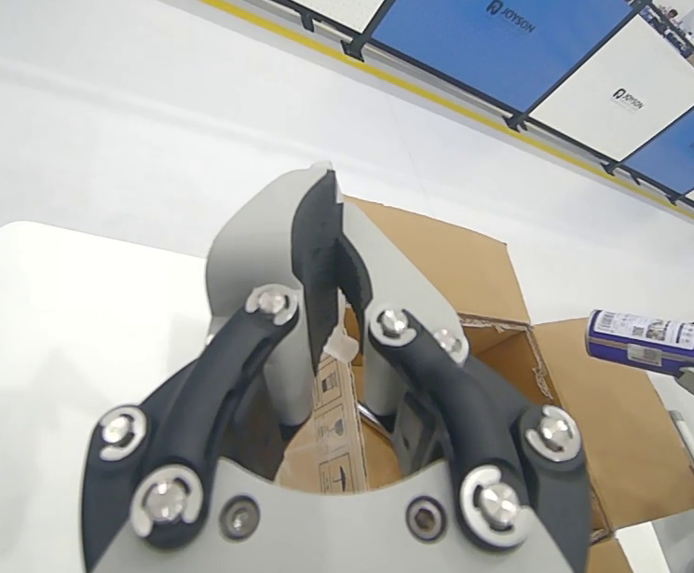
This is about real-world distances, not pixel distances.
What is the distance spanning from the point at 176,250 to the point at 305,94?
3.493 ft

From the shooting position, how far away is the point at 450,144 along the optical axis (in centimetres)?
240.7

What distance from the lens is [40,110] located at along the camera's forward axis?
1.16m

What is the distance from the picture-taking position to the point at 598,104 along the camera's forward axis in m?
3.05

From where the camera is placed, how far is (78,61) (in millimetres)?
1309

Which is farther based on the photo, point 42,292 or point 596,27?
point 596,27

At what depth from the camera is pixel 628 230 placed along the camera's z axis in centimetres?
320.3

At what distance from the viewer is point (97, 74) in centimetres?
132.2

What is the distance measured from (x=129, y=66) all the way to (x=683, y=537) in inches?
107.58

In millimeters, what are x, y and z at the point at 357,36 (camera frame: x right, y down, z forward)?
(63, -1378, 2272)

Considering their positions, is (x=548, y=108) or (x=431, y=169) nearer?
(x=431, y=169)

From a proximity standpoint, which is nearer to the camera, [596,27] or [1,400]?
[1,400]

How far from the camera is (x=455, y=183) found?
2214 mm

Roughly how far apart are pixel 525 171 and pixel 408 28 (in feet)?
3.81

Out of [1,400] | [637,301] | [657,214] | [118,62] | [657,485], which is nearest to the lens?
[1,400]

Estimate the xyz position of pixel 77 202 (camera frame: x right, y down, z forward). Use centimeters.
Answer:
(-70.7, -21.4, 111.2)

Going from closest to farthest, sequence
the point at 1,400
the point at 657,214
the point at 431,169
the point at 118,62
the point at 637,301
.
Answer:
the point at 1,400 < the point at 118,62 < the point at 431,169 < the point at 637,301 < the point at 657,214

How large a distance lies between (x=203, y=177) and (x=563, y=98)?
268.2 centimetres

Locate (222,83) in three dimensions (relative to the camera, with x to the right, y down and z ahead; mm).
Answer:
(-490, -794, 1625)

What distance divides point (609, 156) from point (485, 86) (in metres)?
1.56

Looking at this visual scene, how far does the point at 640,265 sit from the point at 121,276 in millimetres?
3315

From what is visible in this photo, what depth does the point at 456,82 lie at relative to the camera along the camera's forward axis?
8.754 ft

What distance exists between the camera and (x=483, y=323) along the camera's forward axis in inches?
21.50
